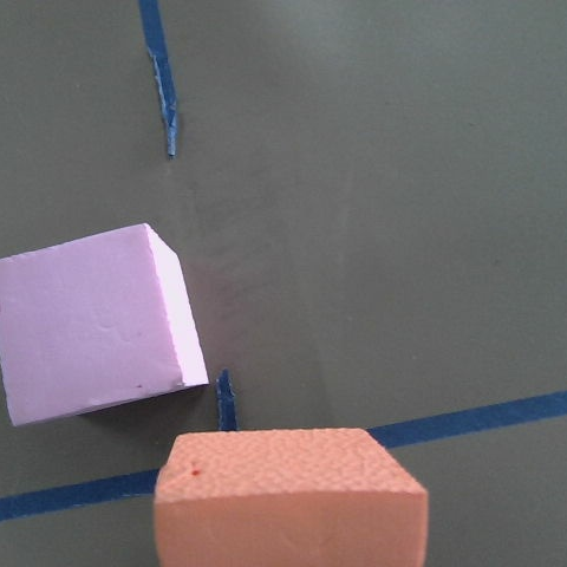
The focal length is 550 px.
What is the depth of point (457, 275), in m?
0.244
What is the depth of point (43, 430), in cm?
24.3
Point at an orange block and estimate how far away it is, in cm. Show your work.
Pixel: (299, 496)
Edges: (155, 497), (427, 497)
Size in the image = 427 - 155 = 272 px
Actual size ≈ 5.5 cm
Depth = focal length · actual size / size in the image = 550 · 5.5 / 272 = 11.1 cm
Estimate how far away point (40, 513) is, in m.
0.237
